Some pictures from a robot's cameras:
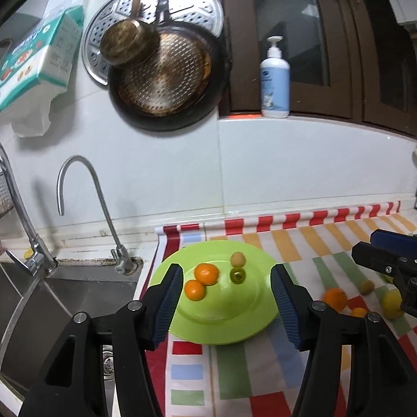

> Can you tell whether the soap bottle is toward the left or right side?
right
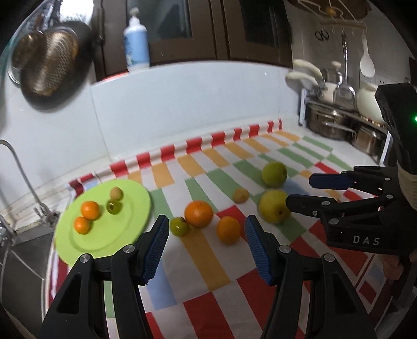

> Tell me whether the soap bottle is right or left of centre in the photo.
left
